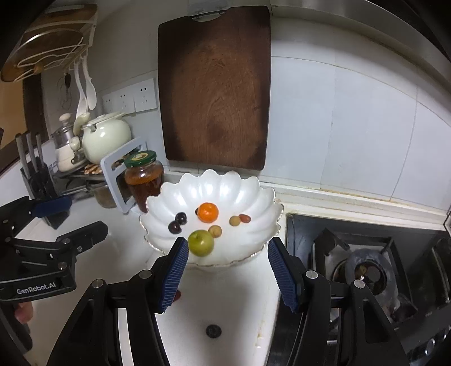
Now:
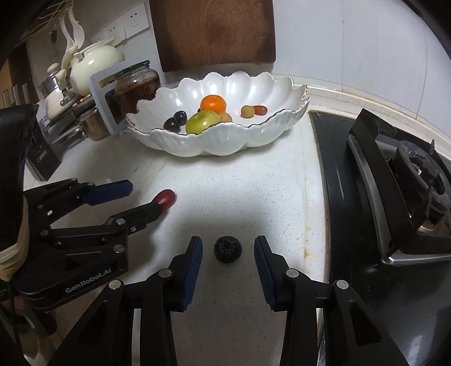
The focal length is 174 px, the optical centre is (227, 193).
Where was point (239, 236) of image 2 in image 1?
[220, 325]
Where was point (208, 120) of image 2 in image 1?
[204, 241]
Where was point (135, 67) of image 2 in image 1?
[144, 161]
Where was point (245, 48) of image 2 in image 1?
[239, 154]
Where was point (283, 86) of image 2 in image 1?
[266, 197]
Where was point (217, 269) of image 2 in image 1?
[207, 340]
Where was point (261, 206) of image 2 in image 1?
[235, 306]
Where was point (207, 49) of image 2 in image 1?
[207, 149]
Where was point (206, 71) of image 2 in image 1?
[204, 167]
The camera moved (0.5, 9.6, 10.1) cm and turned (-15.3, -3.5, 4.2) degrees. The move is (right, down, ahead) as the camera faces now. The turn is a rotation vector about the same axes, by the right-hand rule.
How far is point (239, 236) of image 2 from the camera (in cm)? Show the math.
Match in image 1: (220, 325)
Lens distortion: too large to triangulate
Depth ≈ 15.1 cm
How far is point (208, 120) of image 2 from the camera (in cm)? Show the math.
Match in image 1: (204, 241)
Lens distortion: too large to triangulate
Depth ≈ 20.1 cm
